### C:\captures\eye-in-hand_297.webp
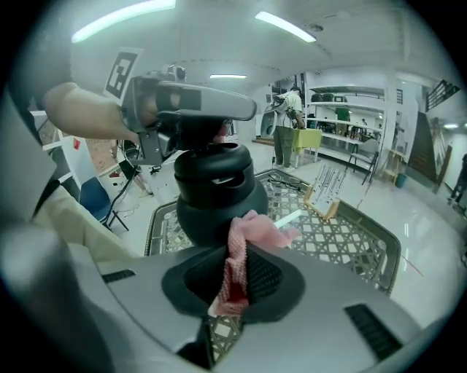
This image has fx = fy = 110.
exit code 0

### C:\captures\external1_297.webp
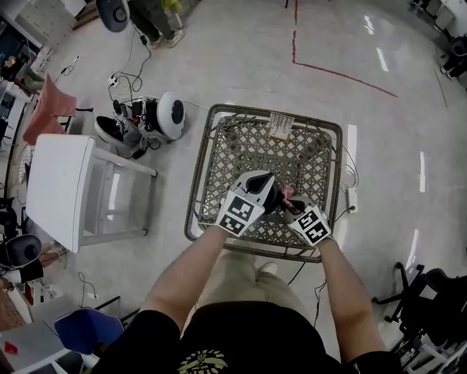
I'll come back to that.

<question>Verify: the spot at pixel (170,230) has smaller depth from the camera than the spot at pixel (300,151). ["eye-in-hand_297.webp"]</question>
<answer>yes</answer>
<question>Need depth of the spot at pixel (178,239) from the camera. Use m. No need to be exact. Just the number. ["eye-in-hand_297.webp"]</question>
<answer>0.3</answer>
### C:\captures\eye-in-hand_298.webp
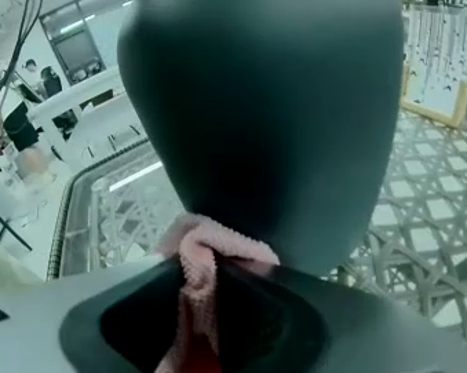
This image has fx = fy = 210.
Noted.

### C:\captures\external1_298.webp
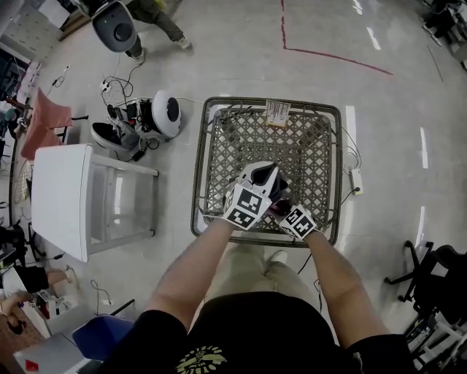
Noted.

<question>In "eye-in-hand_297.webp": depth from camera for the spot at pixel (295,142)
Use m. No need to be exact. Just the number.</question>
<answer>1.8</answer>
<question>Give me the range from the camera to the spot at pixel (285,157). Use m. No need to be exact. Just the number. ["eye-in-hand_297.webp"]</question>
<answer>1.9</answer>
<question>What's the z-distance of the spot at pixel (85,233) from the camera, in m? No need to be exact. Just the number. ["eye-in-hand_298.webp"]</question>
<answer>0.2</answer>
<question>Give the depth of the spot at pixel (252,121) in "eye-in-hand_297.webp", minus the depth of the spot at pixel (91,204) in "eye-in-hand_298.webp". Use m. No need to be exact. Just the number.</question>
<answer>4.6</answer>
